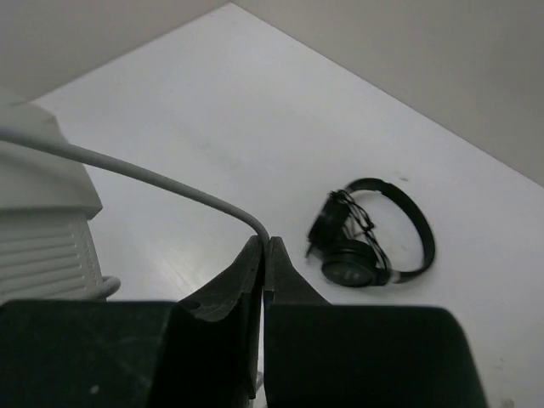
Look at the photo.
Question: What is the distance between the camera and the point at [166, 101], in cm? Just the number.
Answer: 59.1

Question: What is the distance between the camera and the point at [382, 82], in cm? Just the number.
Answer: 60.7

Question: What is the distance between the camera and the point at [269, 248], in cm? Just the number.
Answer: 12.5

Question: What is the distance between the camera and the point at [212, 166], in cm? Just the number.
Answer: 52.3

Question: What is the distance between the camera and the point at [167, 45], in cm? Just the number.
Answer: 67.2

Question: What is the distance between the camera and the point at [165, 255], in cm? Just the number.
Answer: 44.6

